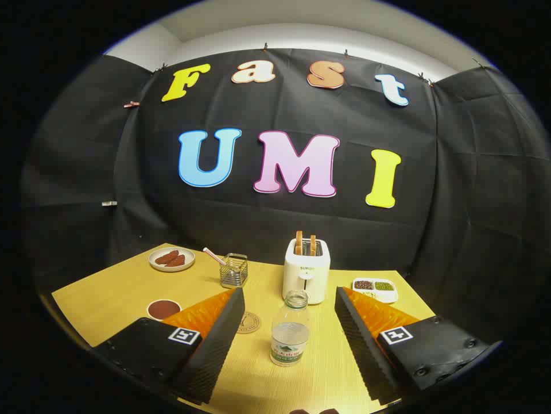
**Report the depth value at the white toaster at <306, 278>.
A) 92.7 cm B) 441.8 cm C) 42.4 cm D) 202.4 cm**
C) 42.4 cm

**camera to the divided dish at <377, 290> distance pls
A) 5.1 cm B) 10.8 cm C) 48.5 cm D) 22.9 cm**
C) 48.5 cm

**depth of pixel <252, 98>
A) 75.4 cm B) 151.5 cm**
A) 75.4 cm

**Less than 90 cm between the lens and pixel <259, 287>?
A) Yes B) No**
A) Yes

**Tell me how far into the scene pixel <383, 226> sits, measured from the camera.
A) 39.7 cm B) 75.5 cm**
B) 75.5 cm

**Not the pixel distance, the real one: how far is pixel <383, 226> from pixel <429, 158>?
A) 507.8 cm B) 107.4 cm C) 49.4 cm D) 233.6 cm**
C) 49.4 cm

